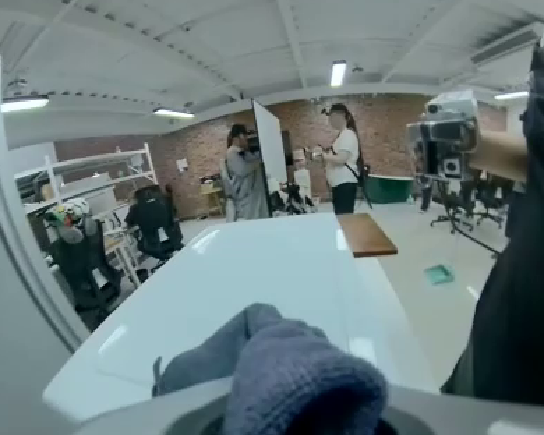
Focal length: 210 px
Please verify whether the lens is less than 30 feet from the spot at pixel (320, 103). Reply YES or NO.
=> YES
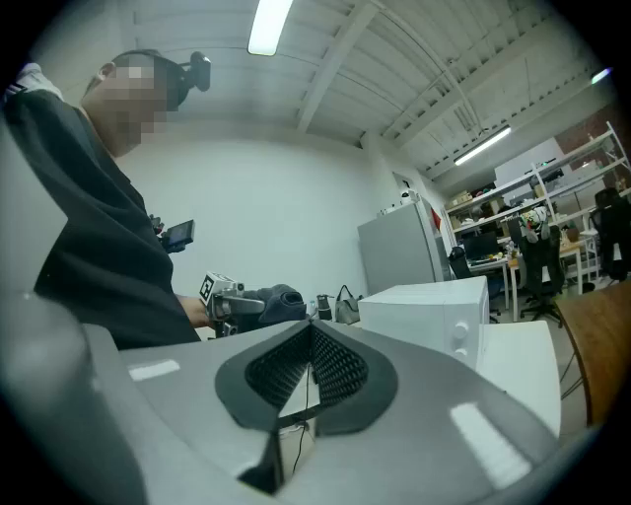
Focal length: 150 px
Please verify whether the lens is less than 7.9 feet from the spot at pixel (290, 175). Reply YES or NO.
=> YES
